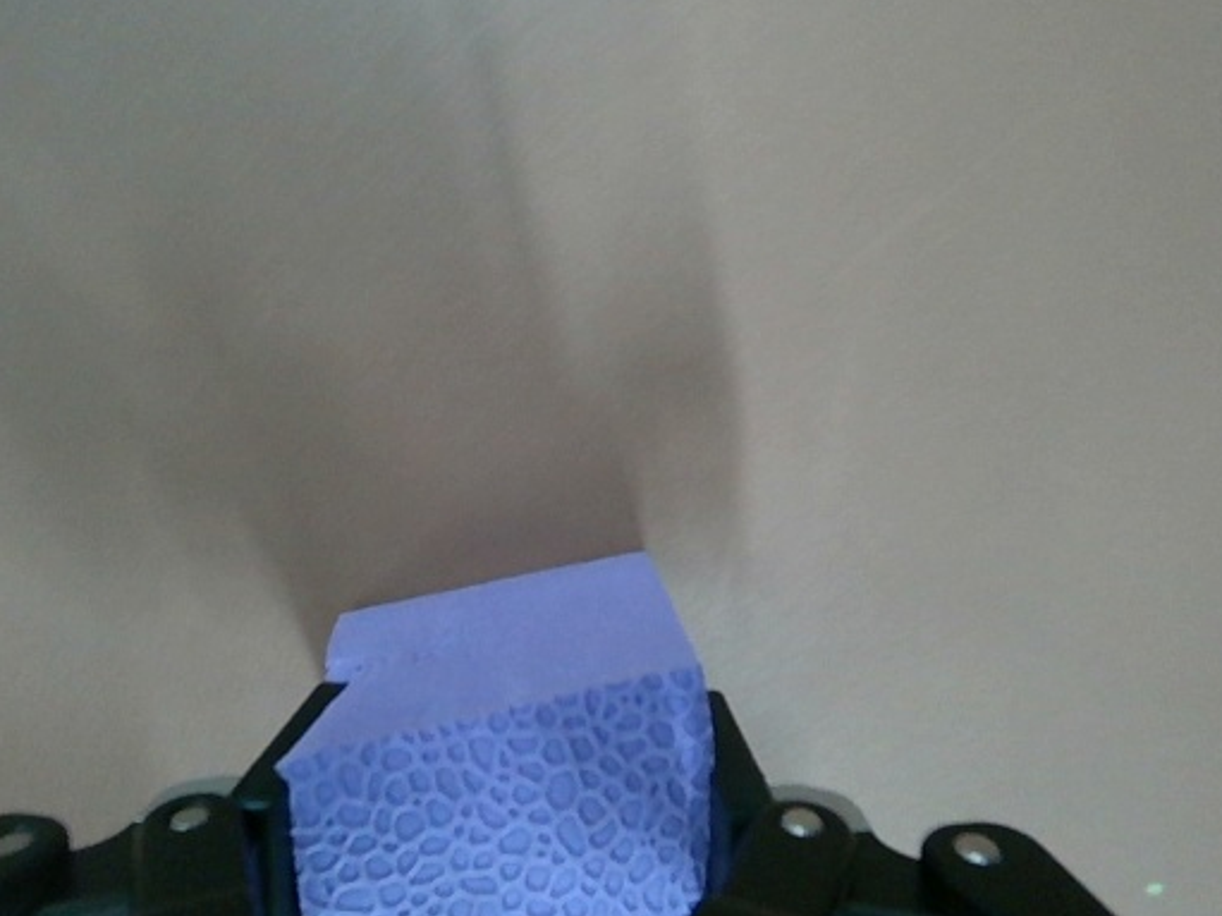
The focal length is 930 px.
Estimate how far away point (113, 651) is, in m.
0.175
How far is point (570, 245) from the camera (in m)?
0.170
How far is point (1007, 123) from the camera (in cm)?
17.3
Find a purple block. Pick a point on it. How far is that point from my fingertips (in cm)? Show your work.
Where the fingertips would meet: at (518, 765), depth ≈ 16.4 cm
Purple block: at (512, 788), depth ≈ 12.0 cm
Ahead = object depth − fingertip depth = 12.0 − 16.4 = -4.4 cm
Right of the fingertips ≈ 0.2 cm
Down from the fingertips ≈ -1.4 cm
Total distance = √(ahead² + right² + down²) = √((-4.4)² + 0.2² + (-1.4)²) = 4.6 cm
